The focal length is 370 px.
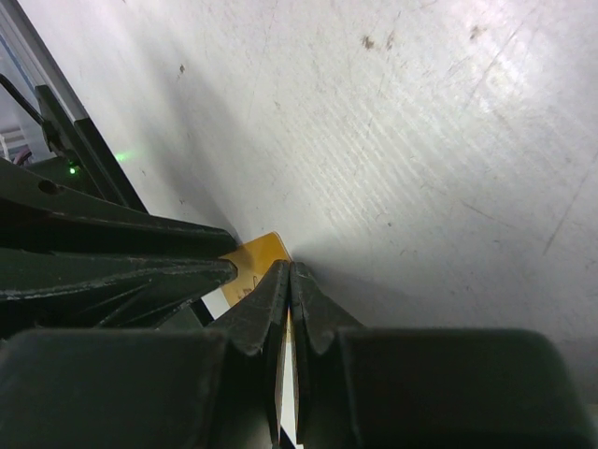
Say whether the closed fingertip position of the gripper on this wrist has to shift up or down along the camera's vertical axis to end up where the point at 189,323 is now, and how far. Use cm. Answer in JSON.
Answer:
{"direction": "down", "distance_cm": 6.2}

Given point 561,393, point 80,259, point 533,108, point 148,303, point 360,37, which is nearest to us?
point 561,393

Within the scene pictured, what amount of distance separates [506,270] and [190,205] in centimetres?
16.7

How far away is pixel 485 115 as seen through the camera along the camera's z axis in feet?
0.250

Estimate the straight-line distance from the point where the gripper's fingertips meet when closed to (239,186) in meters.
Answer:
0.043

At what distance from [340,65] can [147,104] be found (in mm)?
139

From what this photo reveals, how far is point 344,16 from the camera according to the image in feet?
0.299

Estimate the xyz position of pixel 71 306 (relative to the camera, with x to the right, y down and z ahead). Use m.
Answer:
(-0.093, 0.034, 0.150)

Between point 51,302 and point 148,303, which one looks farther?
point 148,303

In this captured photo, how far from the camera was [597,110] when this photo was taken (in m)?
0.063

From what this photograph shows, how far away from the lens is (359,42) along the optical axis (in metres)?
0.091

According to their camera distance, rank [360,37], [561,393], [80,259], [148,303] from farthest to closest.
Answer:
[148,303] → [80,259] → [360,37] → [561,393]

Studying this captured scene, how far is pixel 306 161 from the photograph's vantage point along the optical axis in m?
0.122

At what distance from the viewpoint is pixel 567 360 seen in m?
0.084

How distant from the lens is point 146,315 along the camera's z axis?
17.5cm

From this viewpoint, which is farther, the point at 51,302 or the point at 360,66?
the point at 51,302

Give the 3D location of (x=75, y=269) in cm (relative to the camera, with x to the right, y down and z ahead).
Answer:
(-8.4, 1.8, 13.7)

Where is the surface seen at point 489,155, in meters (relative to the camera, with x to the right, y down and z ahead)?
(0.041, -0.015, 0.079)

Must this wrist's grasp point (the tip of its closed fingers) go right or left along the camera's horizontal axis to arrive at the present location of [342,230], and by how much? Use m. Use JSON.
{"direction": "right", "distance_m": 0.018}

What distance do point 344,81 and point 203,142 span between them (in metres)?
0.090

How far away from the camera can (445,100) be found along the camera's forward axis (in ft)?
0.266

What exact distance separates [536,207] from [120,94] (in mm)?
228

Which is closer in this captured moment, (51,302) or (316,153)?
(316,153)

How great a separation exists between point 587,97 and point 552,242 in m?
0.029

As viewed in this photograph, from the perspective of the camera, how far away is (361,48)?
9.1 centimetres

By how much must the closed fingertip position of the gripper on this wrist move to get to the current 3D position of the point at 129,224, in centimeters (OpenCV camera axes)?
(-7.0, -1.8, 1.1)

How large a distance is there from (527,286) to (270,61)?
9.6 centimetres
